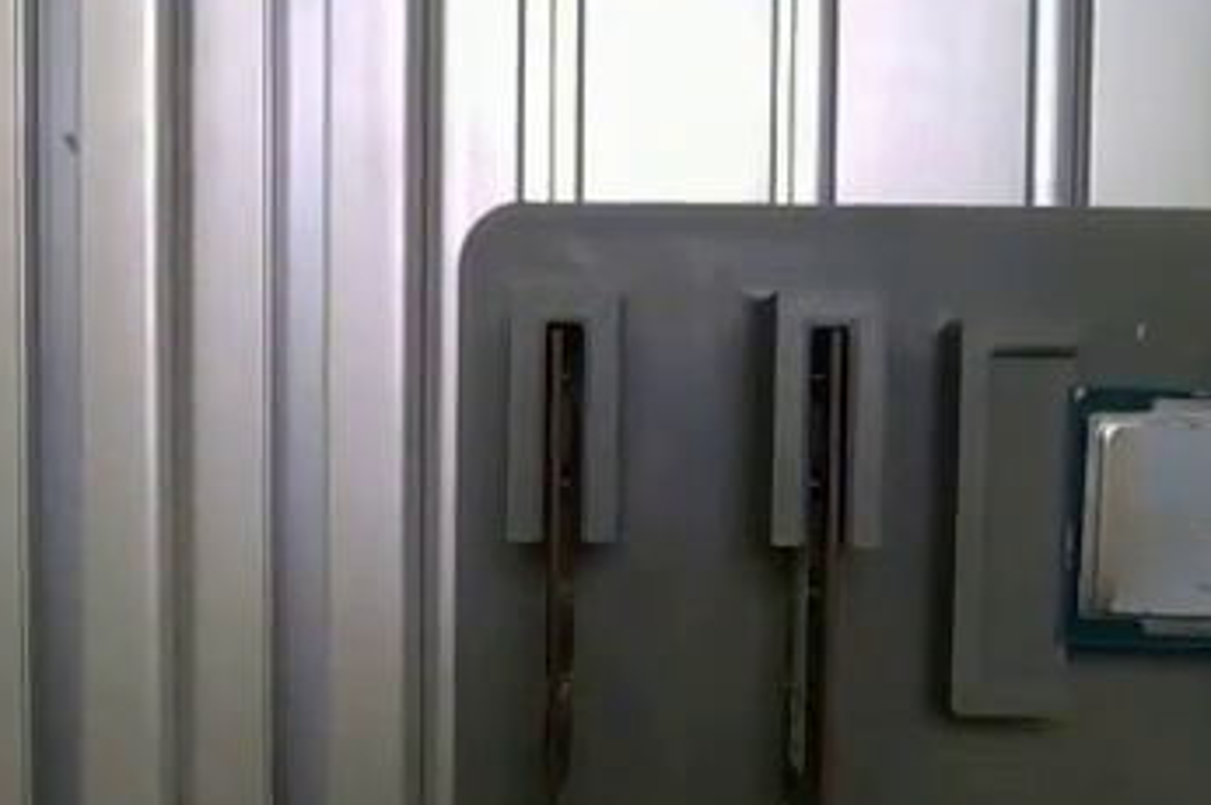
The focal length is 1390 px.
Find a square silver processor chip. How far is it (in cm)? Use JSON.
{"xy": [1198, 484], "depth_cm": 19.6}
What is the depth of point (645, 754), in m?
0.213
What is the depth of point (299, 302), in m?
0.219
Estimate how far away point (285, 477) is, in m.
0.221
